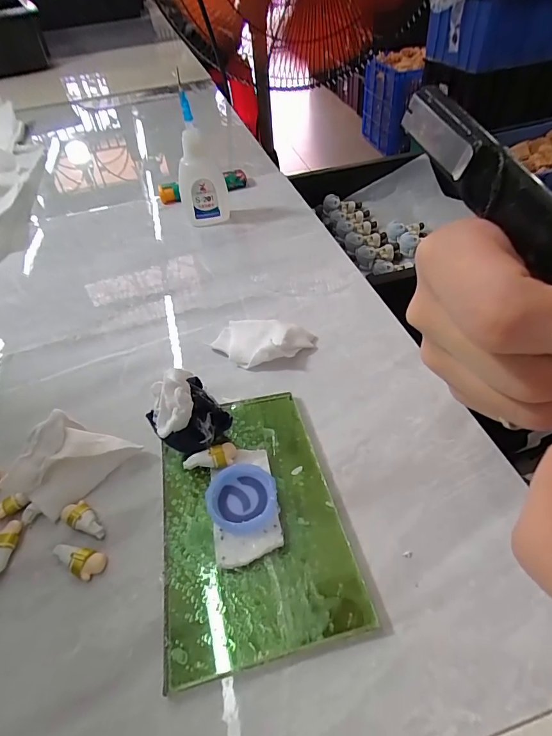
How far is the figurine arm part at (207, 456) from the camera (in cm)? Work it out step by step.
Endpoints: (183, 466), (237, 451)
Actual size ≈ 2.3 cm
Size in pixels = √((237 − 183)² + (466 − 451)²) = 56 px
Focal length ≈ 400 px
Distance from the camera = focal length × actual size / size in pixels = 400 × 2.3 / 56 = 16.4 cm
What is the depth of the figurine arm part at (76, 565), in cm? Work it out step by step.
Endpoints: (53, 550), (105, 568)
Actual size ≈ 2.1 cm
Size in pixels = √((105 − 53)² + (568 − 550)²) = 55 px
Distance from the camera = focal length × actual size / size in pixels = 400 × 2.1 / 55 = 15.3 cm
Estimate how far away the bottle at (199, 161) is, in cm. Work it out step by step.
Endpoints: (177, 67), (206, 225)
Actual size ≈ 11.9 cm
Size in pixels = √((206 − 177)² + (225 − 67)²) = 161 px
Distance from the camera = focal length × actual size / size in pixels = 400 × 11.9 / 161 = 29.6 cm
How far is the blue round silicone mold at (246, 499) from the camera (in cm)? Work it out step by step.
Endpoints: (205, 499), (277, 499)
Actual size ≈ 2.8 cm
Size in pixels = 277 − 205 = 72 px
Distance from the camera = focal length × actual size / size in pixels = 400 × 2.8 / 72 = 15.6 cm
